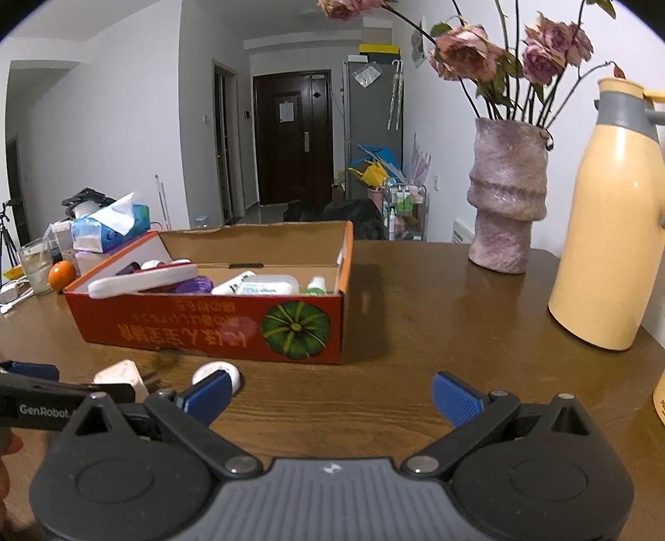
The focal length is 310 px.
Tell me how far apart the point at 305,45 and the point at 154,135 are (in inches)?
111.89

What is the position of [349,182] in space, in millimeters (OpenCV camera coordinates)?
(153, -1162, 2921)

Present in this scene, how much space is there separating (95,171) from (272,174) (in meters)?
2.71

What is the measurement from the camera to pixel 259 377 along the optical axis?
259 mm

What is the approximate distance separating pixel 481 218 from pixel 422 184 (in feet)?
5.73

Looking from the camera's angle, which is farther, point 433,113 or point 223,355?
point 433,113

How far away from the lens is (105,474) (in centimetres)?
4.1

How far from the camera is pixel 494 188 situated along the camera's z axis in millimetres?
393

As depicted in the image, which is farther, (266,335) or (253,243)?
(253,243)

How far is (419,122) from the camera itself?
1.96m

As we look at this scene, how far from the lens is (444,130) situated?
144.9 cm

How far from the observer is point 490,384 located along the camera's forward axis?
9.42 inches

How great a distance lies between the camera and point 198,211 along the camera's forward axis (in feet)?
9.12

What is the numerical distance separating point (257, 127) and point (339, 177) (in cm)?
151.4

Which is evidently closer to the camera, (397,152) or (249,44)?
(397,152)

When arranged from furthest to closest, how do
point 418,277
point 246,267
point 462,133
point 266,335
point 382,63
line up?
point 382,63, point 462,133, point 246,267, point 418,277, point 266,335

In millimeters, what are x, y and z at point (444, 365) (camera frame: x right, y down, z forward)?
(101, 59, 267)

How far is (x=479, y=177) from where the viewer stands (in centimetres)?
41.1

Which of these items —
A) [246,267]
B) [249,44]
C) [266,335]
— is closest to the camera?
[266,335]

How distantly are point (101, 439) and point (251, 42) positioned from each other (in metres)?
5.06

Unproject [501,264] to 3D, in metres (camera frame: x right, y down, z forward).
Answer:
(0.267, -0.057, 0.439)

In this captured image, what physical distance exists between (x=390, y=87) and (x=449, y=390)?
3087 mm

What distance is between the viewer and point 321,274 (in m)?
0.44
